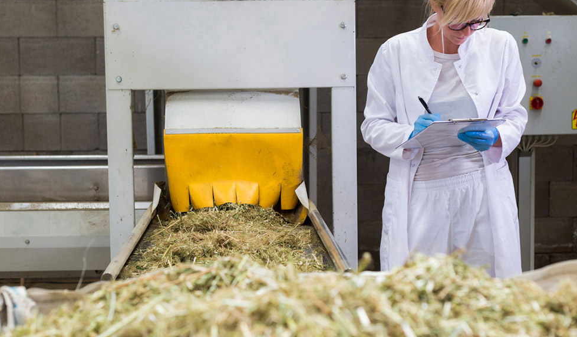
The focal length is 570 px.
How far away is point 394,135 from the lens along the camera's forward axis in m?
1.72

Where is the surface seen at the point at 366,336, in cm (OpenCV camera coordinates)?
(8, 17, 59)

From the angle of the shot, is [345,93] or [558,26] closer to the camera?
[345,93]

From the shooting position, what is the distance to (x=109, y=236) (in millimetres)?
2393

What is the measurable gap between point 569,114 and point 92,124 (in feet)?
9.87

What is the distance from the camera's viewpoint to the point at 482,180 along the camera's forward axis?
5.74 ft

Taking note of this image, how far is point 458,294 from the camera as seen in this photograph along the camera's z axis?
700 millimetres

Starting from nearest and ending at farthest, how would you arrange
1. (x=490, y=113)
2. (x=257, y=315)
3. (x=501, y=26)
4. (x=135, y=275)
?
(x=257, y=315)
(x=135, y=275)
(x=490, y=113)
(x=501, y=26)

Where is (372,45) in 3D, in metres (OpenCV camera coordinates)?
(0.58, -0.85, 3.96)

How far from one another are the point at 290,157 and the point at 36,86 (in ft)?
8.76

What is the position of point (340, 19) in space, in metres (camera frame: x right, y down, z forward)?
(0.18, -0.52, 2.00)

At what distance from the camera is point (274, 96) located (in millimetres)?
2064

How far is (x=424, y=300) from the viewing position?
0.70 metres

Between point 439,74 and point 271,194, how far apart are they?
712mm

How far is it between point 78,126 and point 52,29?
672 millimetres

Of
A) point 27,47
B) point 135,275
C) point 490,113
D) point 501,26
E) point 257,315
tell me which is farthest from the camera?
point 27,47

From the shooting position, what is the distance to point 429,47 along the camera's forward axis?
178 cm

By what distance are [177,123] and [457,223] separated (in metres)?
0.98

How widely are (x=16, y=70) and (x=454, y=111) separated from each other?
129 inches

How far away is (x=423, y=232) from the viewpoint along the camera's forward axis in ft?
5.81

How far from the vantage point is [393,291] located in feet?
2.35

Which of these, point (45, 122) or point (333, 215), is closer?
point (333, 215)

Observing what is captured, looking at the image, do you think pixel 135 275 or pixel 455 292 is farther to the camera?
pixel 135 275
